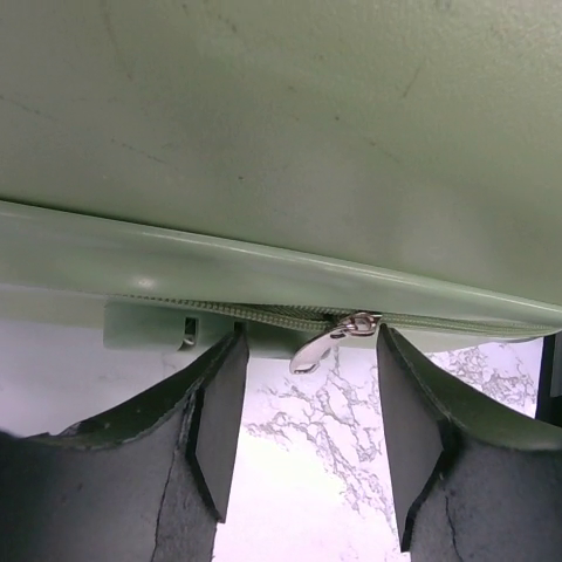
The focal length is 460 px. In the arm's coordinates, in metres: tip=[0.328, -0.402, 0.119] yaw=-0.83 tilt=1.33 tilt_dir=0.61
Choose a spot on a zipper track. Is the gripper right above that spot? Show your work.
Zipper track: at (302, 319)
Where the gripper would land: (310, 339)
Gap right in the picture ~ -0.007 m
Gap up in the picture ~ 0.003 m
Picture right, in the arm's axes = (cos(yaw), sin(yaw)) = (cos(-0.83), sin(-0.83)) = (0.675, -0.738)
Picture up, in the arm's axes = (-sin(yaw), cos(yaw)) = (0.738, 0.675)
Move = gap right * picture right + gap up * picture up = -0.007 * (0.675, -0.738) + 0.003 * (0.738, 0.675) = (-0.003, 0.007) m
Goal = tip + move = (0.328, -0.402) + (-0.003, 0.007) = (0.325, -0.395) m
Length of the move = sqrt((-0.003)**2 + 0.007**2) = 0.008 m
Lined up (within 0.02 m)? 0.008 < 0.02, so yes
